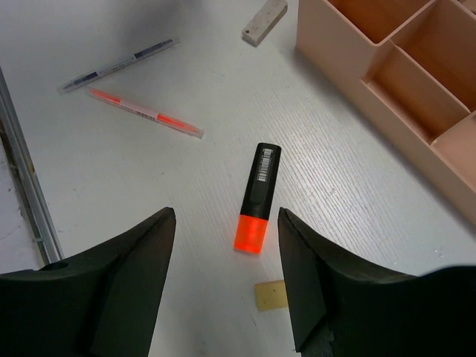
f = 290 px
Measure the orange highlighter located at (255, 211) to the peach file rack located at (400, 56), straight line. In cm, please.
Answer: 17.6 cm.
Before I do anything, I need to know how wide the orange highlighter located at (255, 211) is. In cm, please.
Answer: 2.5 cm.
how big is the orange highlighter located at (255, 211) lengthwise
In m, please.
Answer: 0.105 m.
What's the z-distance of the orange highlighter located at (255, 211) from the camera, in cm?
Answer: 27.0 cm.
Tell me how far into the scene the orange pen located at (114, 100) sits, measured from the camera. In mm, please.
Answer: 324 mm.
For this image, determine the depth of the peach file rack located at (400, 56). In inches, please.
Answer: 9.1 in.
